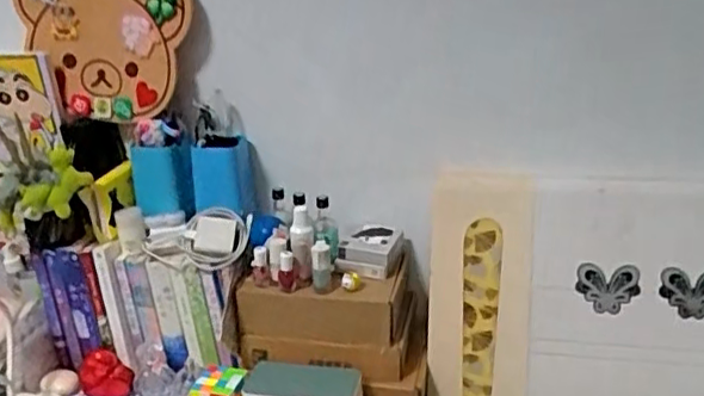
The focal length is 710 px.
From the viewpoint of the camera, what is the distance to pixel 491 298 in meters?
0.980

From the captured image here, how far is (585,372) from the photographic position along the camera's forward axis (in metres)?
0.983

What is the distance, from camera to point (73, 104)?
1036mm

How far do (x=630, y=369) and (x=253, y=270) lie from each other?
53.0 cm

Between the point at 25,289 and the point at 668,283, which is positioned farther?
the point at 25,289

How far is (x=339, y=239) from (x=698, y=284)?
0.479 m

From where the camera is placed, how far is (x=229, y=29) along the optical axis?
0.969m

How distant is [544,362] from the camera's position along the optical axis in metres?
1.004

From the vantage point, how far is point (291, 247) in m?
1.012

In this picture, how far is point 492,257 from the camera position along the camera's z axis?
978mm

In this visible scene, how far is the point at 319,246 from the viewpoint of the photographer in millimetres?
961

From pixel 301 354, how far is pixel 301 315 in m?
0.054

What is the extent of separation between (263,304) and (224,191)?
17.0cm

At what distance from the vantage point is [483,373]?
0.988m

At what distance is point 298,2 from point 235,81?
0.848 feet

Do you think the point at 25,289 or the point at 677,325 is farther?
the point at 25,289

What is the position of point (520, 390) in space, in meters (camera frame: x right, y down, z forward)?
(0.250, 0.285, 1.045)

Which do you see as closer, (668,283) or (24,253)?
(668,283)

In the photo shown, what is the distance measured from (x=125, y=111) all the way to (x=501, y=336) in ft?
2.096

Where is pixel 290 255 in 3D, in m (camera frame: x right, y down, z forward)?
(-0.084, 0.079, 0.967)

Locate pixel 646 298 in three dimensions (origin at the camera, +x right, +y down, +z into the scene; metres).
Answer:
(0.389, 0.133, 0.935)
